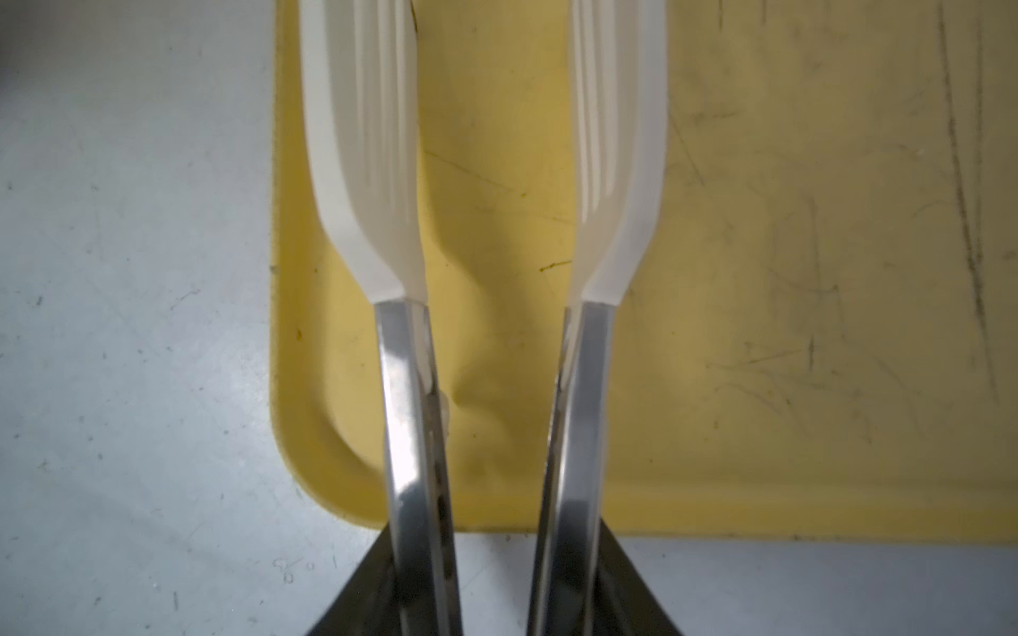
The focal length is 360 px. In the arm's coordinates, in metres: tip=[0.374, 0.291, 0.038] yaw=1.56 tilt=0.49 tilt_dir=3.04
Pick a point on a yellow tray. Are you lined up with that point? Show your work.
Yellow tray: pixel (814, 403)
Spot straight below the gripper: (495, 496)
Error right in the image ≈ 0.101 m
Error up in the image ≈ 0.026 m
Image right, in the arm's axes = (cos(yaw), sin(yaw)) = (cos(1.56), sin(1.56)) = (0.011, 1.000)
Image up, in the arm's axes = (-sin(yaw), cos(yaw)) = (-1.000, 0.011)
Move = error right · image right + error up · image up = 0.101 · (0.011, 1.000) + 0.026 · (-1.000, 0.011) = (-0.025, 0.101) m
Target = tip + move = (0.374, 0.291) + (-0.025, 0.101) = (0.349, 0.392) m
Length of the move = √((-0.025)² + 0.101²) = 0.104 m
Lined up (within 0.02 m)? 0.104 ≥ 0.02, so no
